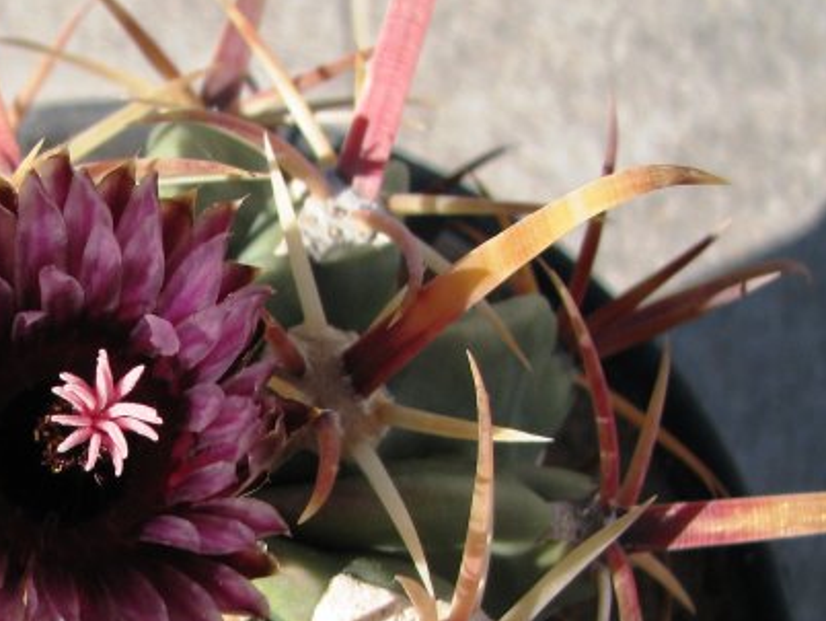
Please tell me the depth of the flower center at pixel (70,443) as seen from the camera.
20.7 cm
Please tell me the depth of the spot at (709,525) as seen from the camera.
25.7 cm
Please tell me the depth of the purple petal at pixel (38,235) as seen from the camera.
20.6 cm
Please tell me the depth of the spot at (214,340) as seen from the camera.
20.5 cm
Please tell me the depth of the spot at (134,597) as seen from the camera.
20.1 cm
